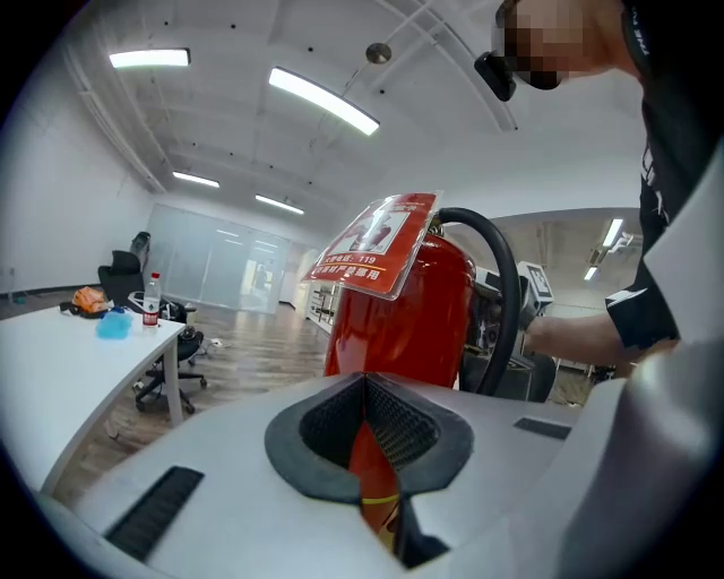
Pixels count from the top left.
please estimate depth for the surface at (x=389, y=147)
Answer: 2.545 meters
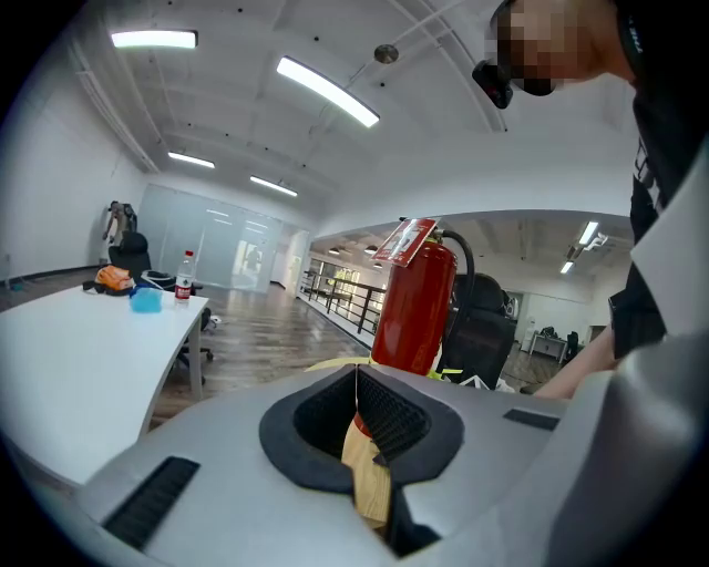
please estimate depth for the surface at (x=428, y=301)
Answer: 0.277 meters
